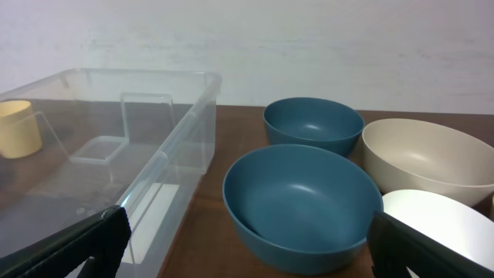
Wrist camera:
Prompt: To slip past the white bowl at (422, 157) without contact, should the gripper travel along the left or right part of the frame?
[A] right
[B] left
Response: B

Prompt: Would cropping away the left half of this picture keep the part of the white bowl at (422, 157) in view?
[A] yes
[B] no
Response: A

